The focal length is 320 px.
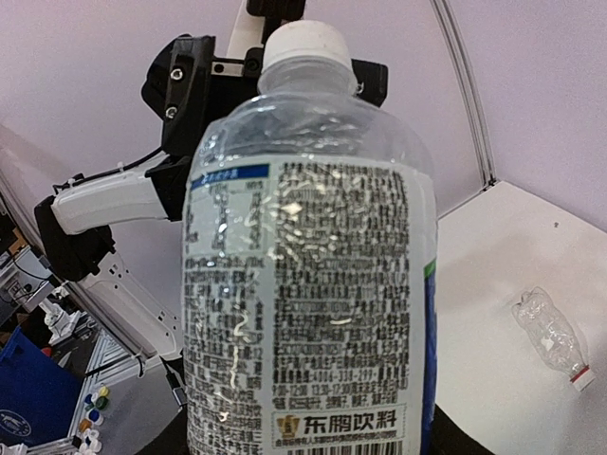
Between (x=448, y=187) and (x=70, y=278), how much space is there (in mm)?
798

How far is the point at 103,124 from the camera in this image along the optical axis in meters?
0.52

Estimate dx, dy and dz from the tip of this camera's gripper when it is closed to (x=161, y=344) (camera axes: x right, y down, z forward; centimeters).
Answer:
(-23.0, 13.6, 36.6)

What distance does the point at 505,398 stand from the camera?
328 millimetres

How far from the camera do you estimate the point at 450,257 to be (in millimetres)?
592

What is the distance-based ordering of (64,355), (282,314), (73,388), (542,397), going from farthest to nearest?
(64,355)
(73,388)
(542,397)
(282,314)

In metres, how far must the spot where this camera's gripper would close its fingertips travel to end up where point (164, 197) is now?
0.25

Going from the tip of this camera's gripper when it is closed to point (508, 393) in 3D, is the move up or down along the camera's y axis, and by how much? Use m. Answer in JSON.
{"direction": "down", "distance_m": 0.170}

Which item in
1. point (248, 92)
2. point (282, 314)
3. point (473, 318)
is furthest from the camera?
point (473, 318)

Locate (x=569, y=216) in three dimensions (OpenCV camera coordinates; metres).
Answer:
(0.532, -0.020, 0.500)

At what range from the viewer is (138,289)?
1.448ft

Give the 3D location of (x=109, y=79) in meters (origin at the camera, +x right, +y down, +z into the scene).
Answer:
(-0.366, -0.276, 0.487)

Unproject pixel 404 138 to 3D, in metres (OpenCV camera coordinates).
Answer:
(0.023, -0.020, 0.070)

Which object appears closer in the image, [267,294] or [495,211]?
[267,294]

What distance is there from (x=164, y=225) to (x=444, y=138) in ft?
2.15

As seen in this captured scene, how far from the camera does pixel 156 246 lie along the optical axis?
25.47 inches

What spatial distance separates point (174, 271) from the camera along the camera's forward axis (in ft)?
2.22

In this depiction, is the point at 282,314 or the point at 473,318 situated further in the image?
the point at 473,318

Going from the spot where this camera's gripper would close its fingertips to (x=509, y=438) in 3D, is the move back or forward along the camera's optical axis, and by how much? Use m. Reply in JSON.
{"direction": "forward", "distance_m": 0.190}

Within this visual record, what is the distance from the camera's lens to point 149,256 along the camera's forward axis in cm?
65.0

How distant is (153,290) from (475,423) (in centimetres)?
68.1

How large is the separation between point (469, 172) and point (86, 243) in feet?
2.71

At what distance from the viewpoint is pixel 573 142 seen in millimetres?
435

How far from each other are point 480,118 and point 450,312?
1.552ft

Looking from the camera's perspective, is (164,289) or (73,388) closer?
(164,289)

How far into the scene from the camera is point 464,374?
1.279 feet

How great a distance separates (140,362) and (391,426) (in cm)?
86.4
